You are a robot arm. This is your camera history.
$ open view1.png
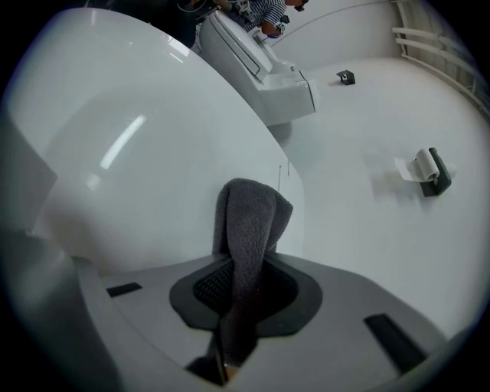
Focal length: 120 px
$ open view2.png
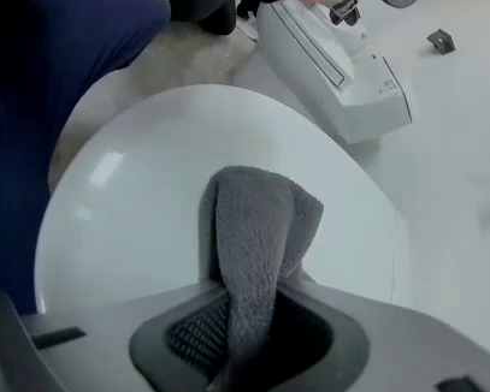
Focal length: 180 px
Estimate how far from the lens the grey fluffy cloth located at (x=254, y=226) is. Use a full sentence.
Seen from the camera, the grey fluffy cloth located at (x=254, y=226) lies at a depth of 0.097 m.
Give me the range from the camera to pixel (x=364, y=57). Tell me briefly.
Pixel (x=364, y=57) lies at roughly 0.681 m from the camera.
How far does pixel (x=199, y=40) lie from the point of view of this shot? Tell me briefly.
The distance from the camera to pixel (x=199, y=40) is 0.721 m.
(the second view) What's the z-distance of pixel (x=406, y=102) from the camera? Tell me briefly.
Along the camera's viewing axis, pixel (x=406, y=102) is 0.486 m out.
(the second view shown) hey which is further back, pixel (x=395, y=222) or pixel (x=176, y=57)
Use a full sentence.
In terms of distance to the camera, between pixel (x=395, y=222) and pixel (x=176, y=57) the larger belongs to pixel (x=176, y=57).
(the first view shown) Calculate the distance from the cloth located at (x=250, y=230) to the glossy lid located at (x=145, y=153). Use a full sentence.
As the crow flies, the cloth located at (x=250, y=230) to the glossy lid located at (x=145, y=153) is 0.099 m.
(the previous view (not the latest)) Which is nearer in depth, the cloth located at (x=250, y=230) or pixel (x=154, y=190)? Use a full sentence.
Checking the cloth located at (x=250, y=230) against pixel (x=154, y=190), the one with less depth is pixel (x=154, y=190).
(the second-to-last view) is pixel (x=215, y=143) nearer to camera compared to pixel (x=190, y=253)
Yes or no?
no
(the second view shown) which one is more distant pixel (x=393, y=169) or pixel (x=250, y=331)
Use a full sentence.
Of pixel (x=393, y=169) and pixel (x=250, y=331), the one farther from the camera is pixel (x=393, y=169).
